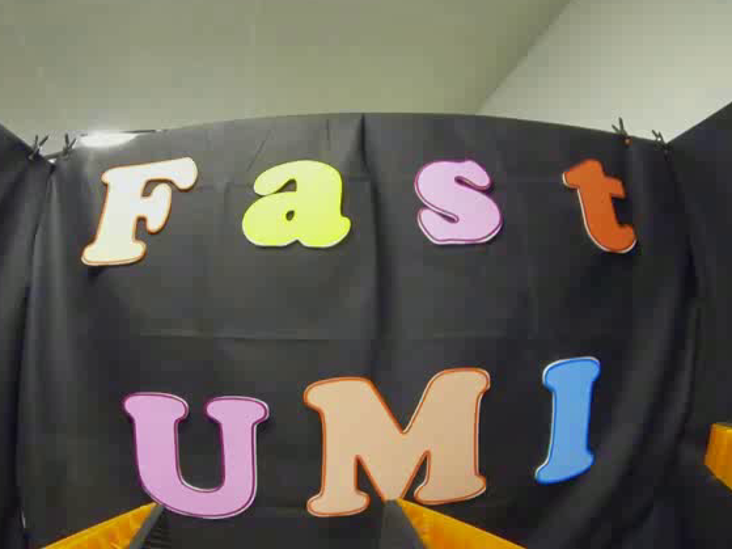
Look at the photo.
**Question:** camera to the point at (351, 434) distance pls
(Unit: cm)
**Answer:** 66.7

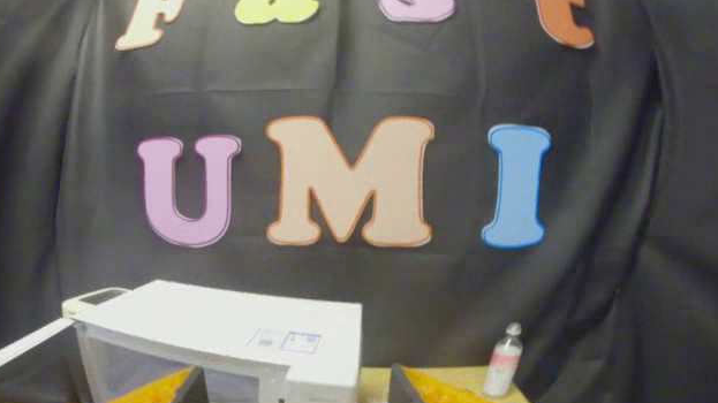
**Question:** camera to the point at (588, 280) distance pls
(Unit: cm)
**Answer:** 81.1

